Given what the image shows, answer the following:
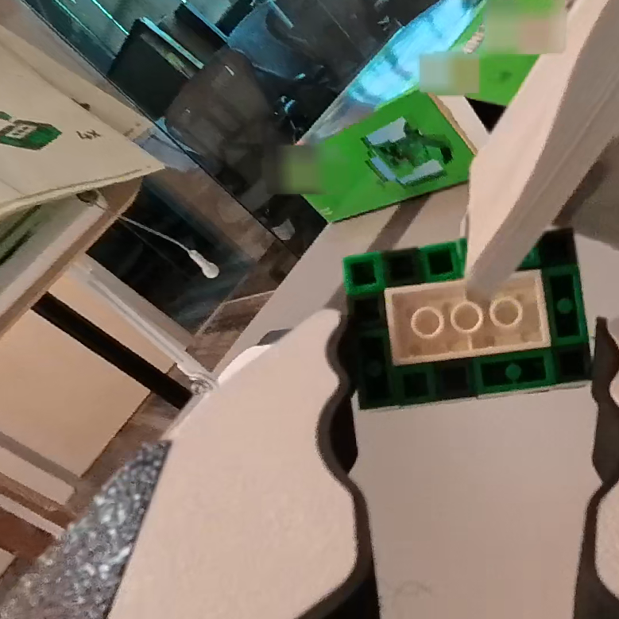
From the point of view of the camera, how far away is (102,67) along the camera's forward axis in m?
5.704

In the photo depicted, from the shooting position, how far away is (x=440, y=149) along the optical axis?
0.459m

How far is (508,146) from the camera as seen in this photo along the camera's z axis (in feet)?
0.354

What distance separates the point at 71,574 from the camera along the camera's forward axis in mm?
79

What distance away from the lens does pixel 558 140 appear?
9.9 cm

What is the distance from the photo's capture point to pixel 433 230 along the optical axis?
1.509 ft

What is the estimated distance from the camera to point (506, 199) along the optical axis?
0.347 ft
